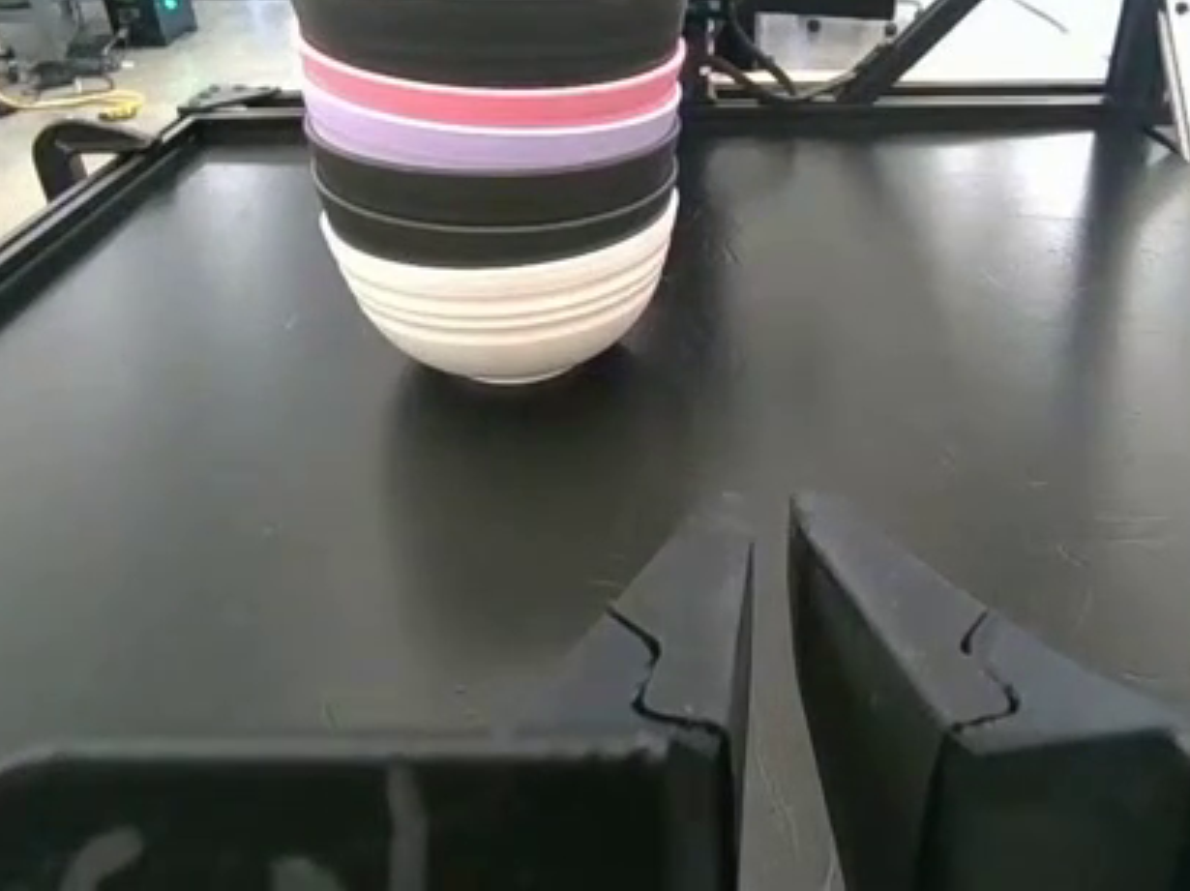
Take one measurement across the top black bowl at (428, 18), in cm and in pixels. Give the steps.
Physical size ≈ 13.0 cm
Edges: (300, 21), (680, 21)
Apparent size = 680 - 300 = 380 px
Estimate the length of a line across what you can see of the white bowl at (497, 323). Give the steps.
Physical size ≈ 11.6 cm
Edges: (360, 305), (655, 288)
Apparent size = sqrt((655 - 360)^2 + (305 - 288)^2) = 295 px
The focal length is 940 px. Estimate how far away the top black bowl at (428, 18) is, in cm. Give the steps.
Depth = focal length * physical size / apparent size = 940 * 13.0 / 380 = 32.2 cm
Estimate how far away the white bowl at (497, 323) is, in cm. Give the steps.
Depth = focal length * physical size / apparent size = 940 * 11.6 / 295 = 37.0 cm
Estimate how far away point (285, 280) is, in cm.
50.4
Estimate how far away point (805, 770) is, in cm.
24.9
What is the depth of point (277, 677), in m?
0.276
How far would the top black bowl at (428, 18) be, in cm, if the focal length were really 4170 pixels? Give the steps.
Depth = focal length * physical size / apparent size = 4170 * 13.0 / 380 = 142.7 cm
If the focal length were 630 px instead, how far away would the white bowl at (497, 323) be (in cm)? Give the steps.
Depth = focal length * physical size / apparent size = 630 * 11.6 / 295 = 24.8 cm
